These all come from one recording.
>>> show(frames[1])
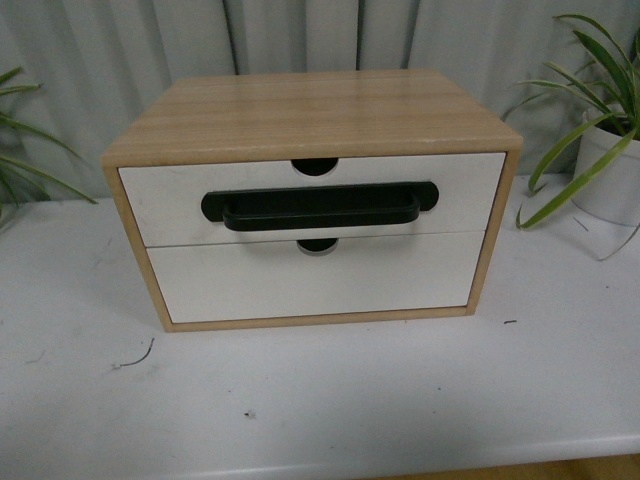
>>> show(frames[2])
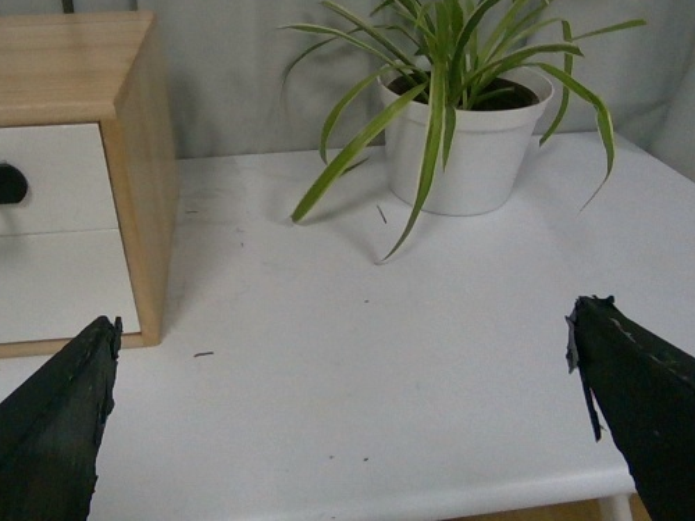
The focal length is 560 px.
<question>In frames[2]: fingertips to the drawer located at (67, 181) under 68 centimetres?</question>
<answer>Yes</answer>
